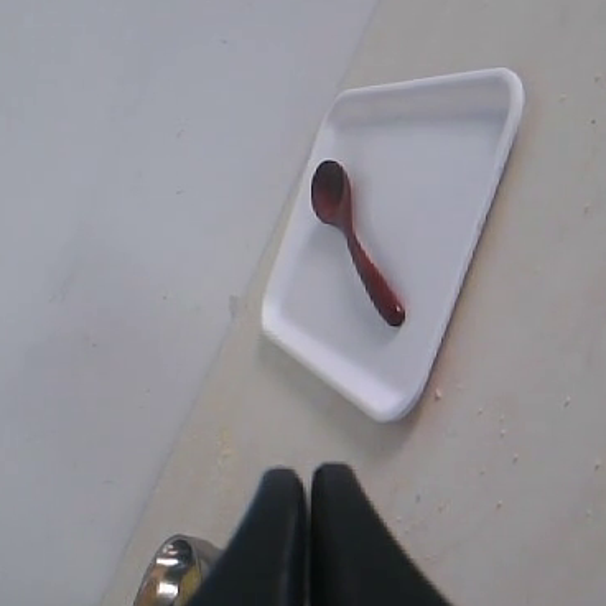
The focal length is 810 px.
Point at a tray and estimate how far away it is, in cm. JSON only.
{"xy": [440, 145], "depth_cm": 48.5}
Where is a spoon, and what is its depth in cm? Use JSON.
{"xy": [356, 242], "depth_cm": 53.2}
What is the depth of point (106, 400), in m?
0.745
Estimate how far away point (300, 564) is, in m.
0.097
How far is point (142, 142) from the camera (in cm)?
64.1
